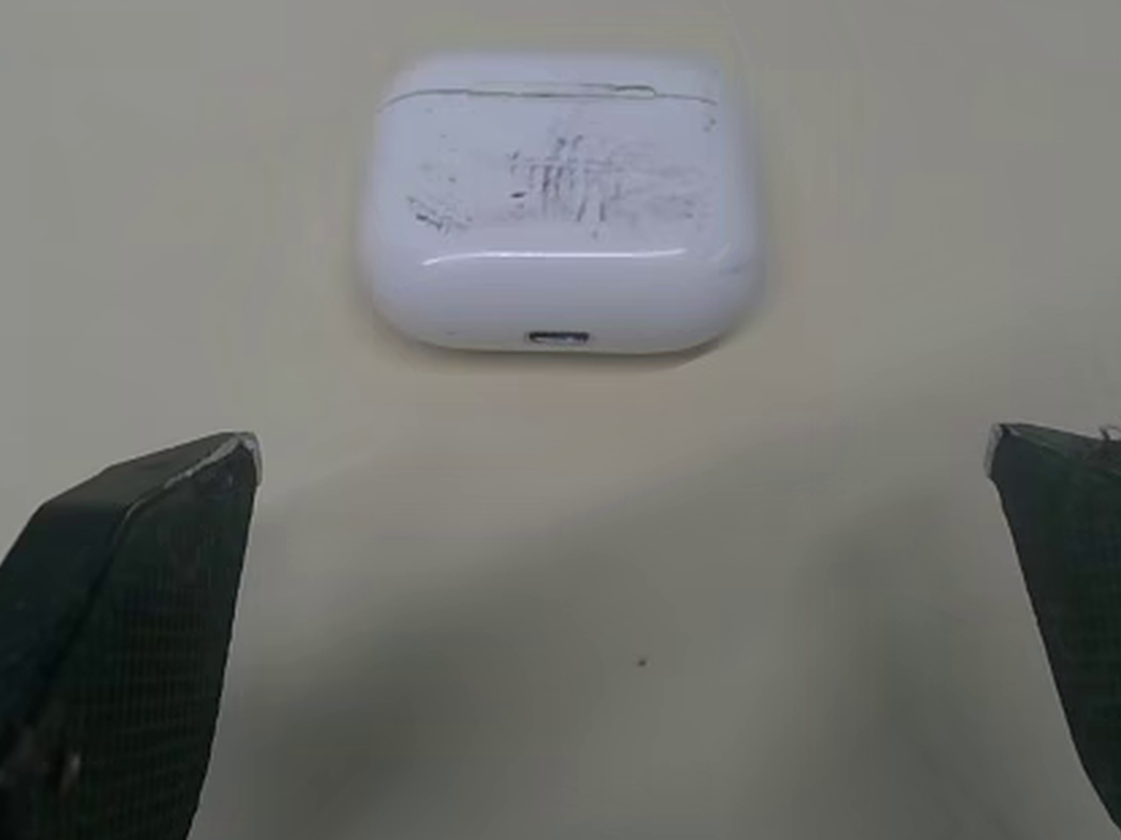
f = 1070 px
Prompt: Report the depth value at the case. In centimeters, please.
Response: 12.3 centimeters

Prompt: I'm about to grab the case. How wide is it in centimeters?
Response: 4.7 centimeters

